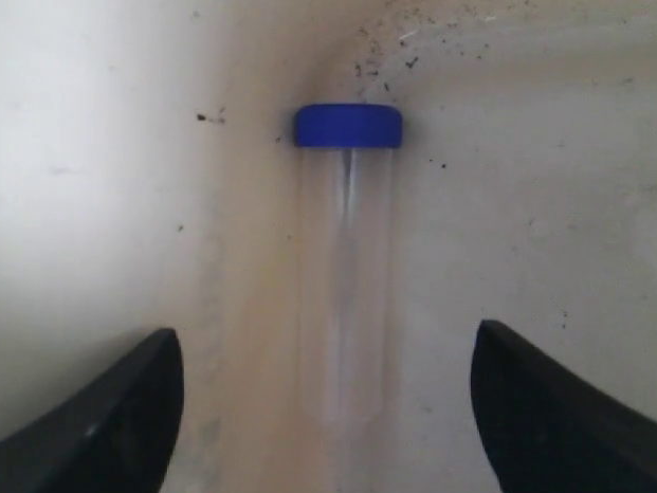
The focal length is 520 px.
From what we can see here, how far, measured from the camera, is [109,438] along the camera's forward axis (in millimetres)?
87

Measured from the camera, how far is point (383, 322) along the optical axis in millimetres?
178

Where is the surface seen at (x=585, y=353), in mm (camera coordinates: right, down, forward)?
(70, 29, 145)

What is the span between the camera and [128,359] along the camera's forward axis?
3.88 inches

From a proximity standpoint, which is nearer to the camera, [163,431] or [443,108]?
[163,431]

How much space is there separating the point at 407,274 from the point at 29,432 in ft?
0.398

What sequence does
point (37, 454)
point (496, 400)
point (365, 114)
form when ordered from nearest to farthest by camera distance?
point (37, 454)
point (496, 400)
point (365, 114)

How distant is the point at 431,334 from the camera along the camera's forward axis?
6.59 inches

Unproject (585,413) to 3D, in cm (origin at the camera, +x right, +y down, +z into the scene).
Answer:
(3.9, 2.5, 8.1)

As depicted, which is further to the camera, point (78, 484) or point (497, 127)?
point (497, 127)

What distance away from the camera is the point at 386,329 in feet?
0.581

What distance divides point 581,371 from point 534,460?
6.2 centimetres

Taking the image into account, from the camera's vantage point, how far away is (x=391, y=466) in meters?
0.168

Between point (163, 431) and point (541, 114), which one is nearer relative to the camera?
point (163, 431)

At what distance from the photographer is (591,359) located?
144mm

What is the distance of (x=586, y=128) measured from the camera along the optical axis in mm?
150

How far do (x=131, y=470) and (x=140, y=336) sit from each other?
26mm

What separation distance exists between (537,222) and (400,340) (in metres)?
0.057

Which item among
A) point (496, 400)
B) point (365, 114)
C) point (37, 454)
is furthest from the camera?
point (365, 114)

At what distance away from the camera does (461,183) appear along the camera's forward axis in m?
0.166

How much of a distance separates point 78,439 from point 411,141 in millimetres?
129

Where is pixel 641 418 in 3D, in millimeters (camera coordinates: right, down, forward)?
(47, 26, 80)
